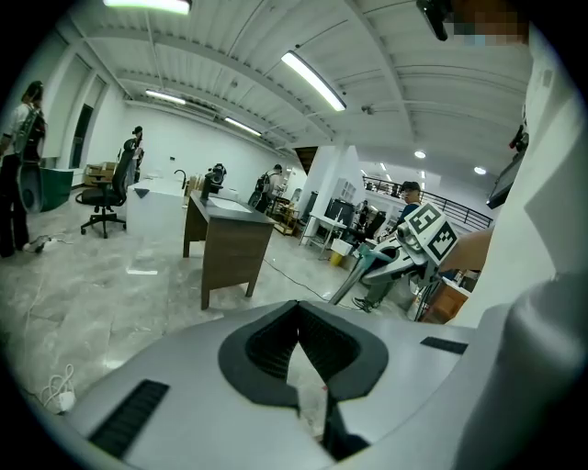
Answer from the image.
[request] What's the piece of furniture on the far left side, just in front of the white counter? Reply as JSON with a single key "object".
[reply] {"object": "black office chair on a wheeled base"}
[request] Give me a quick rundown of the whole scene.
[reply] It's a fisheye view of a bright indoor workspace with a shiny marble-look floor, white walls and strip lights on the ceiling. Several people are standing around the room among desks and equipment. The gripper's dark jaws are in the foreground, and another device with black-and-white square markers is off to the right.
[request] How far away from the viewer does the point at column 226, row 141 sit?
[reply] It's roughly 3.76 m from the lens.
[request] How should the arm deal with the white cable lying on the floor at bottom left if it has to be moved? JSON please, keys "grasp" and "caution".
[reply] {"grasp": "pinch a loose section lightly and lift it slowly", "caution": "don't yank it, it may be plugged in or snagged on something"}
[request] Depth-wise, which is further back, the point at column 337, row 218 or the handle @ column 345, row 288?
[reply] The point at column 337, row 218 is the more distant one.
